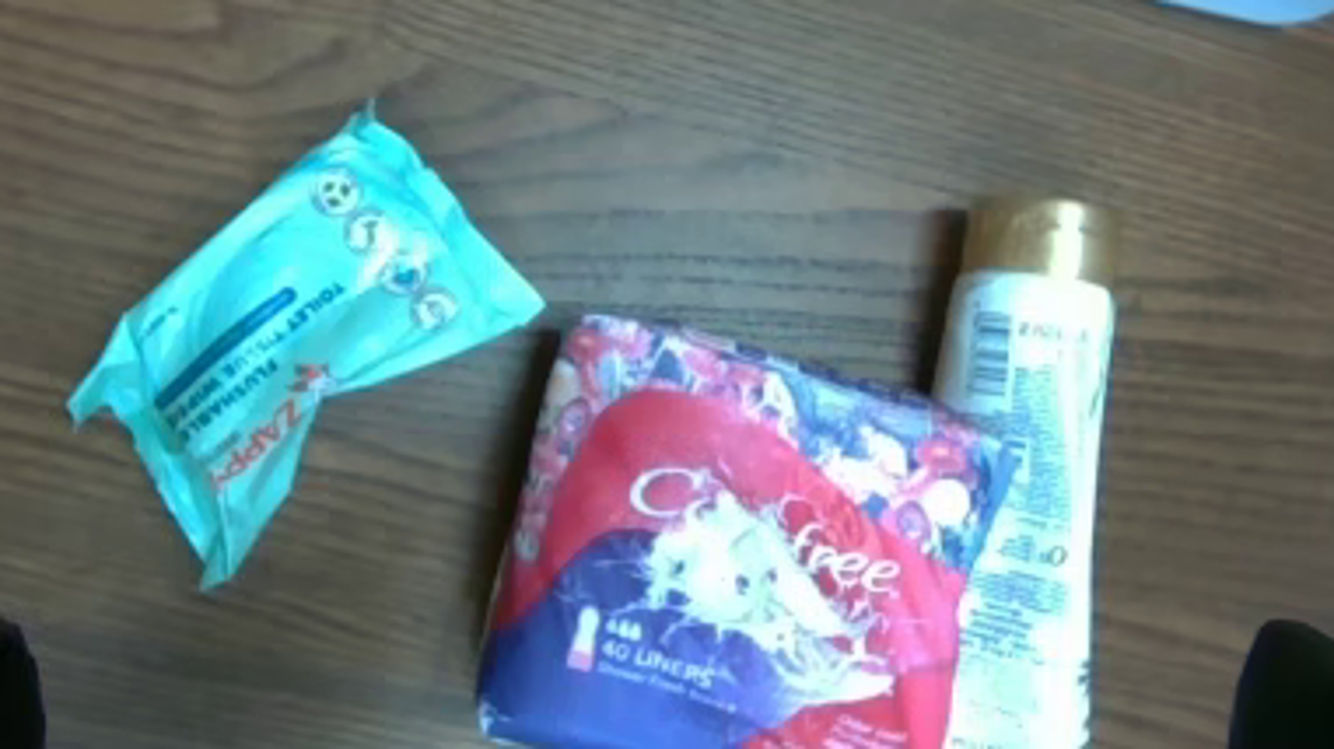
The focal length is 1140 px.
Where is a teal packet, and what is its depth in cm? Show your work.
Pixel: (348, 281)
Opposite edges: (149, 466), (458, 203)
Size in the image = sqrt((458 - 149)**2 + (466 - 203)**2) = 406 px
Physical size ~ 12.1 cm
Distance = focal length * physical size / size in the image = 1140 * 12.1 / 406 = 34.0 cm
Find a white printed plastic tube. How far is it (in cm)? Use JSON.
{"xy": [1034, 309], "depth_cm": 33.9}
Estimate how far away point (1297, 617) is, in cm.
39.8
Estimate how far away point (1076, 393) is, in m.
0.337
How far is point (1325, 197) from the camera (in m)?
0.416
